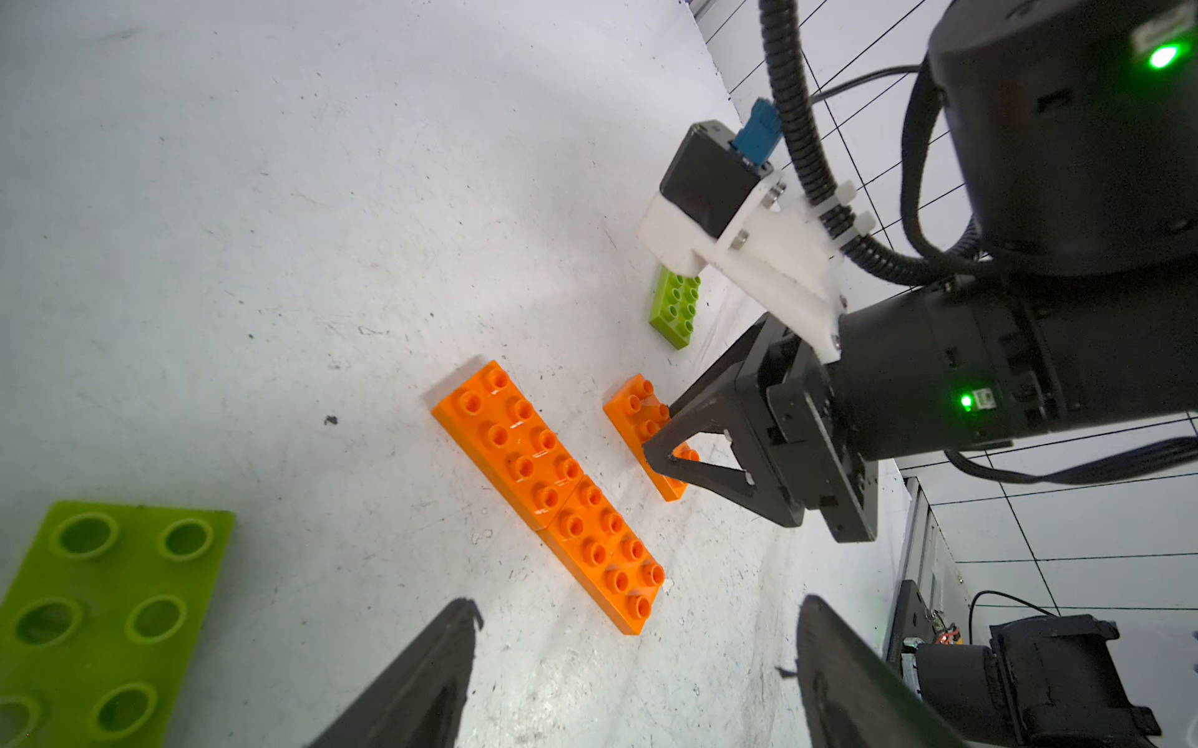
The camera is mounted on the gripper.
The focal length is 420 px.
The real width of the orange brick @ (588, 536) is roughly 32 millimetres.
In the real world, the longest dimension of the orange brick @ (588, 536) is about 60 millimetres.
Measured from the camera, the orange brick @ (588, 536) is 182 millimetres away.
